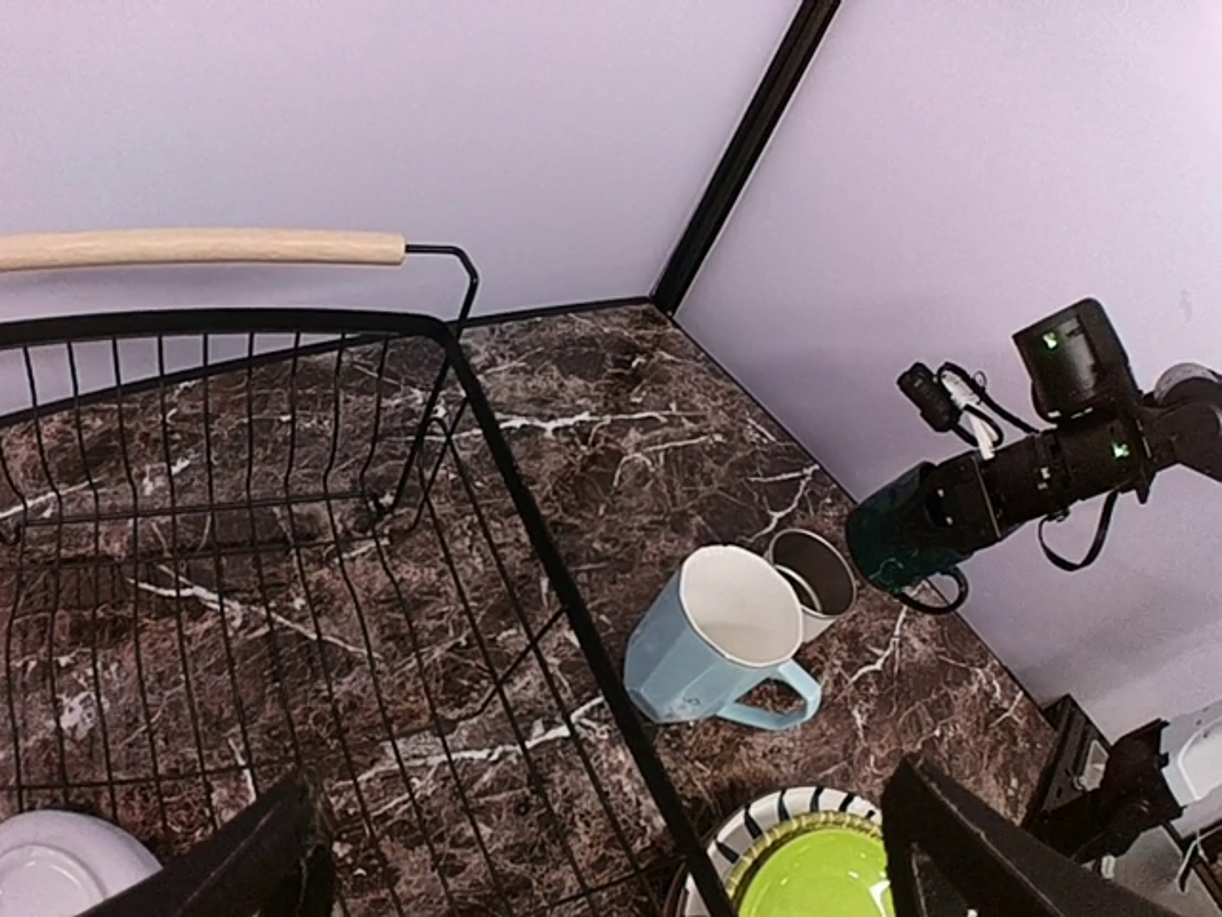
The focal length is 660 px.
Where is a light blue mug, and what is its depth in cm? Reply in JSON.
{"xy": [680, 677], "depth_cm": 35.6}
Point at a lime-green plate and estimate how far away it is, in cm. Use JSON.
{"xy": [821, 864], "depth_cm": 32.4}
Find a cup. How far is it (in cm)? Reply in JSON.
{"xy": [804, 558], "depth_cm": 48.3}
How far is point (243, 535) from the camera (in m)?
0.39
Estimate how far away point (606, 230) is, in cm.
71.2
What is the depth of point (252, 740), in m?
0.30
